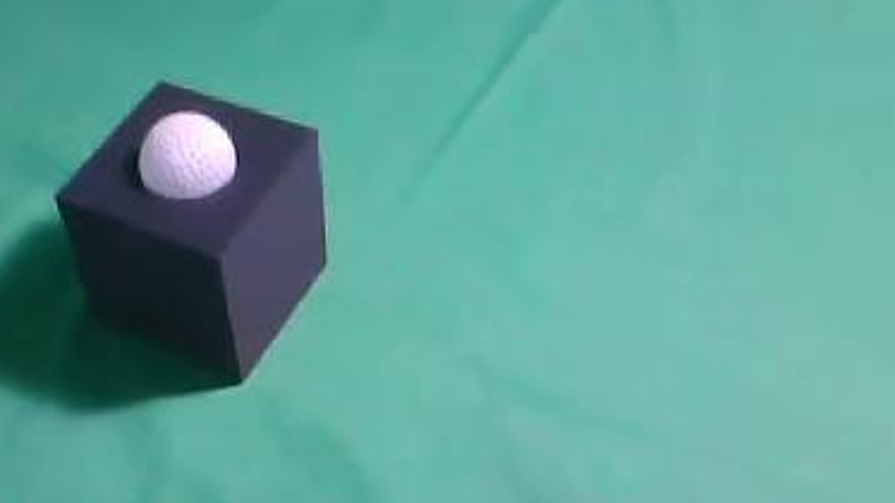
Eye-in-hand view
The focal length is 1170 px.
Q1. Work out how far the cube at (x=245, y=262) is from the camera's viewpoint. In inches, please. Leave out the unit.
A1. 18.4

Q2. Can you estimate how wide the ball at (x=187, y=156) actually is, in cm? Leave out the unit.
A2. 3.8

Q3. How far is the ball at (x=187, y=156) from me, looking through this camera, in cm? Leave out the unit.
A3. 46.5

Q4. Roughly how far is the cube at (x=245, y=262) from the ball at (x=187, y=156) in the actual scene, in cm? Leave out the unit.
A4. 4.7

